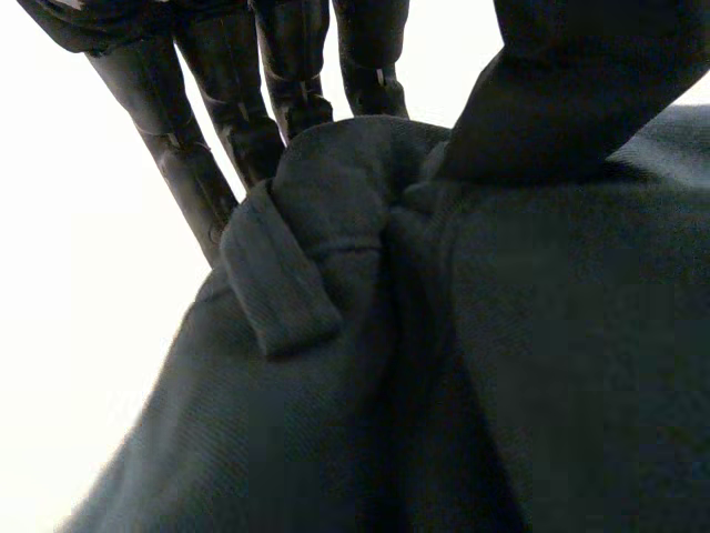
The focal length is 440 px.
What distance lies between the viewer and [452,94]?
28.47 inches

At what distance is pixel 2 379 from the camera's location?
48.2 centimetres

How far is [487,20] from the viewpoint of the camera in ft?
2.59

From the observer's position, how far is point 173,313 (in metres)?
0.53

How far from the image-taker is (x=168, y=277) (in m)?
0.55
